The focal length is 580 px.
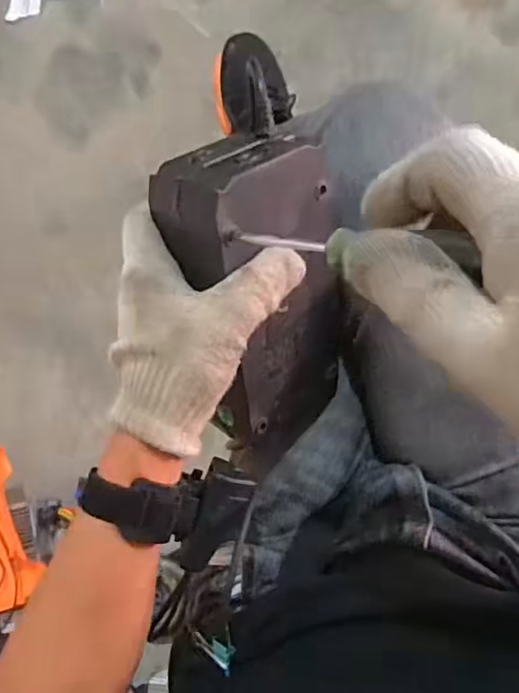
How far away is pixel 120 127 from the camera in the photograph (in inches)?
45.02

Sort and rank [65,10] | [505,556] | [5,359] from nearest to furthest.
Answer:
[505,556] < [5,359] < [65,10]

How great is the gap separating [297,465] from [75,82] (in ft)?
3.411

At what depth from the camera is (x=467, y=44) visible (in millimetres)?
1147

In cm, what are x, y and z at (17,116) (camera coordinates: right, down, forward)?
(-47.0, -44.1, 116.0)

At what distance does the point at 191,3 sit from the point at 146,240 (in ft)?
3.442

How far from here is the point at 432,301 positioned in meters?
0.202

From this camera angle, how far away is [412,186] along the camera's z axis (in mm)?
222

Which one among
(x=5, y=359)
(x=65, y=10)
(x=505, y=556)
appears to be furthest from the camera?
(x=65, y=10)

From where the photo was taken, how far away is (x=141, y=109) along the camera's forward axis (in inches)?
45.50

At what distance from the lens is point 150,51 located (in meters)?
1.188

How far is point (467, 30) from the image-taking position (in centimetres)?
114.1

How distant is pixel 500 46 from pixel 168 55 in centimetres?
62.3

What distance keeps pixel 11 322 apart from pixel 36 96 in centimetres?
44.8

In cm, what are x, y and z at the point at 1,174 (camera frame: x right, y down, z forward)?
(-49.3, -32.5, 113.0)

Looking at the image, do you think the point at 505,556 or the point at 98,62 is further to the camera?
the point at 98,62

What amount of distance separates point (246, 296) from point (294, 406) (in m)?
0.125

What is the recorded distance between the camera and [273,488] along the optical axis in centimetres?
42.0

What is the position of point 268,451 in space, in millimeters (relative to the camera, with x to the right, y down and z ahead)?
(7, 77, 414)

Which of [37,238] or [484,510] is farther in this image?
[37,238]

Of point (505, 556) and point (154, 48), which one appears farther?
point (154, 48)

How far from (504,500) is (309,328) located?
0.175 meters

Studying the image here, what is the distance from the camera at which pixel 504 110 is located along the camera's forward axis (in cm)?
115.9
